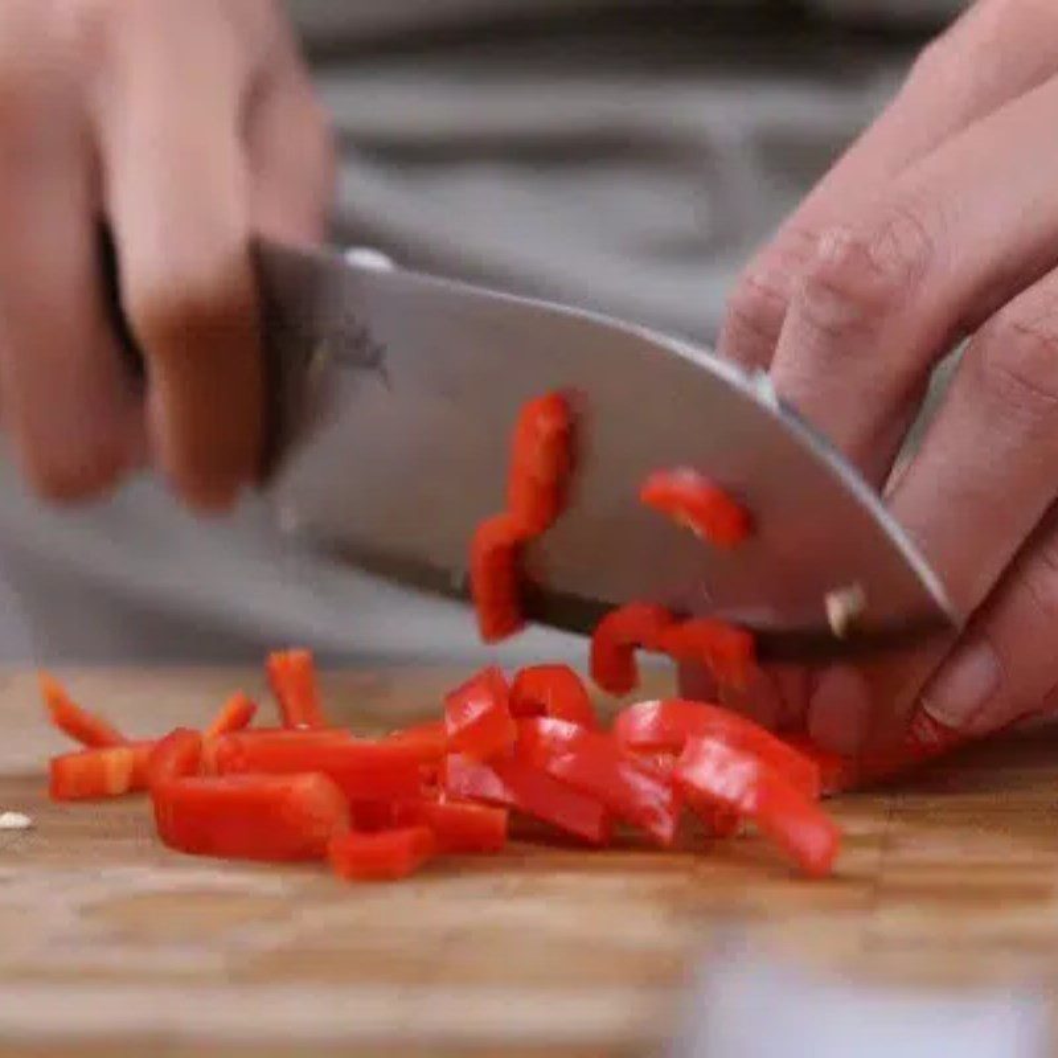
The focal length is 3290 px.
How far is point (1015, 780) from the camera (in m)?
0.68
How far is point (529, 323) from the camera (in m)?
0.68
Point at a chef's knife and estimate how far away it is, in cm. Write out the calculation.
Location: (642, 410)
Edges: (266, 341), (954, 611)
Size in the image = √((954 − 266)² + (611 − 341)²) = 739 px
True size ≈ 15.5 cm
Distance from the camera = focal length × true size ÷ size in the image = 3290 × 15.5 ÷ 739 = 69.0 cm
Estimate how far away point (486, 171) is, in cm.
86.8
